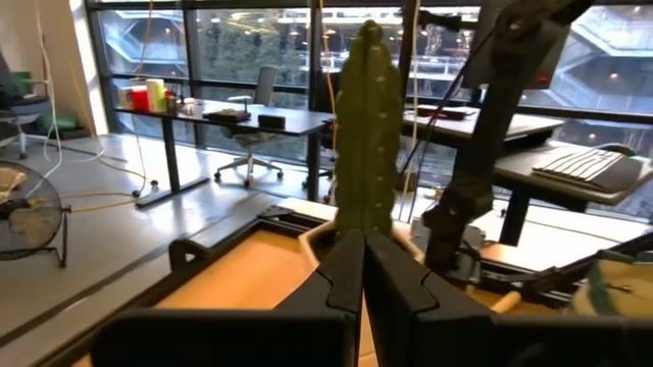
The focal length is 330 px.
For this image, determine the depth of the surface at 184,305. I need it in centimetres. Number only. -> 47.2
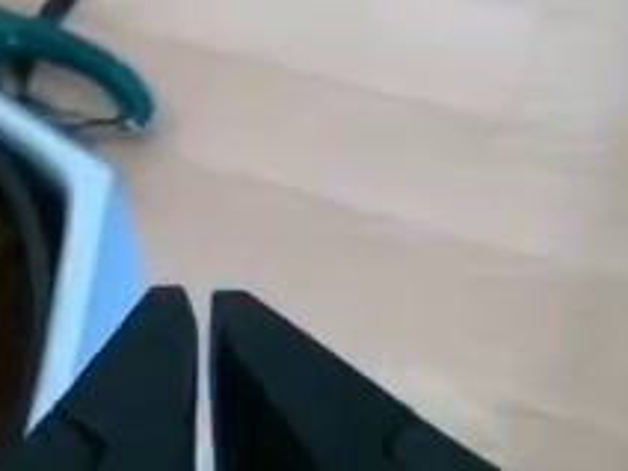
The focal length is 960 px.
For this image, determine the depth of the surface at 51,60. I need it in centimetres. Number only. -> 35.3
